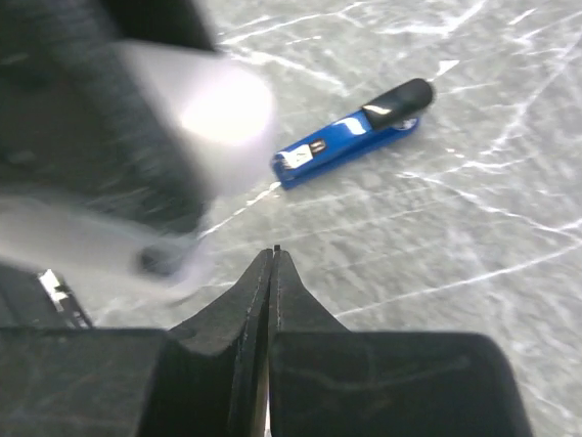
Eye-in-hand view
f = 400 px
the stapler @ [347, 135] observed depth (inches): 13.3
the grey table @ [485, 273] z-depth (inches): 14.9
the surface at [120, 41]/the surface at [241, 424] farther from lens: surface at [120, 41]
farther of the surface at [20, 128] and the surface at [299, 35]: surface at [299, 35]
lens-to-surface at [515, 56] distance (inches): 16.4
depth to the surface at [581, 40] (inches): 16.8
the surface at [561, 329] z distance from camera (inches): 14.8
